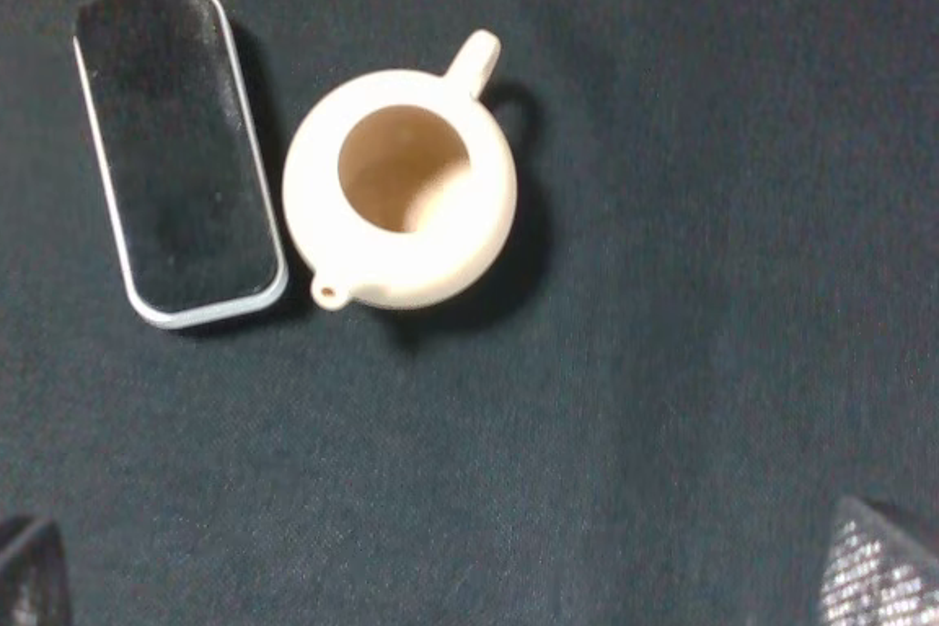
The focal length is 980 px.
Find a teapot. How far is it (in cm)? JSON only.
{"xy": [400, 193], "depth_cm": 39.5}
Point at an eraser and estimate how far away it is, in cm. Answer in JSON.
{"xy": [178, 150], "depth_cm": 37.3}
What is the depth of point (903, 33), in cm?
43.1
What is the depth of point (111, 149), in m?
0.371
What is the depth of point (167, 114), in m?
0.375
